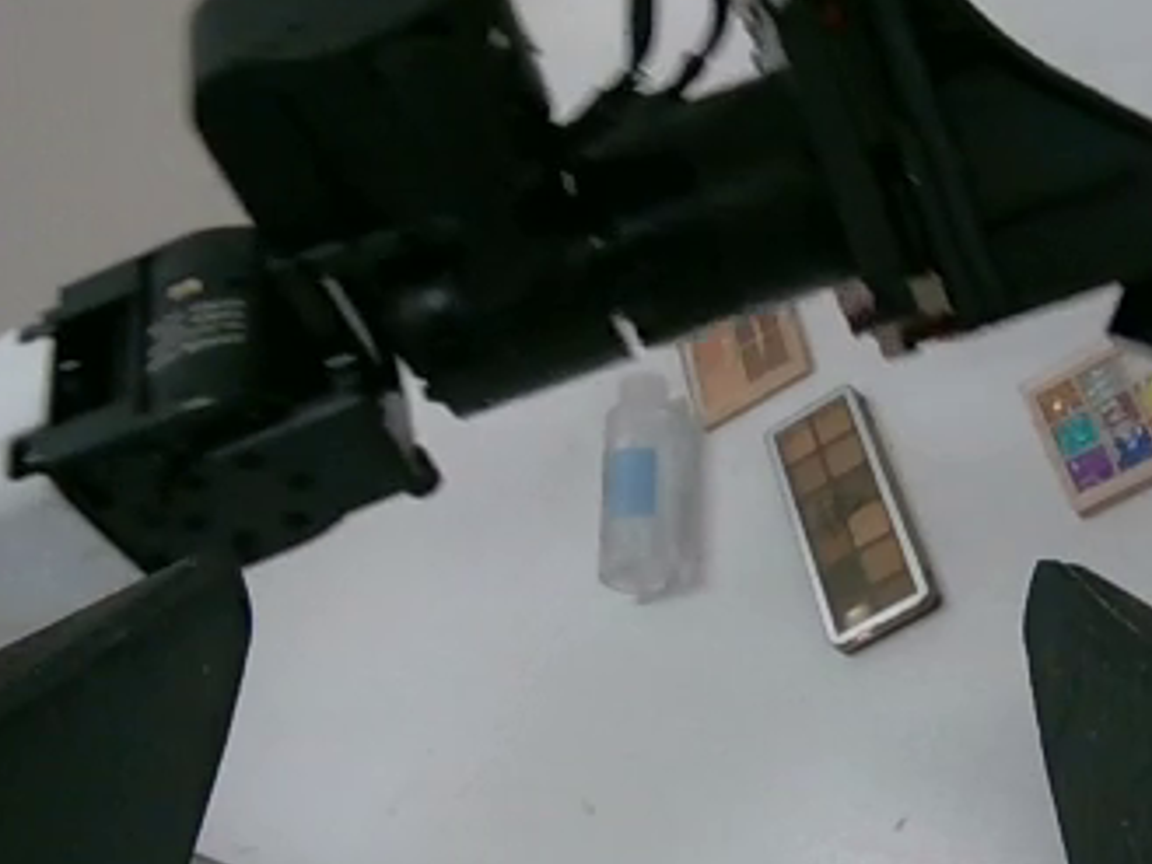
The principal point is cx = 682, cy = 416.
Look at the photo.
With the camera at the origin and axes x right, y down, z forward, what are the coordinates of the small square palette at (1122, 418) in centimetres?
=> (18.7, 0.0, 58.5)
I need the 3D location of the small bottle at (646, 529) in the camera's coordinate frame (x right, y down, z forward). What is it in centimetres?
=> (-1.8, 5.5, 67.4)
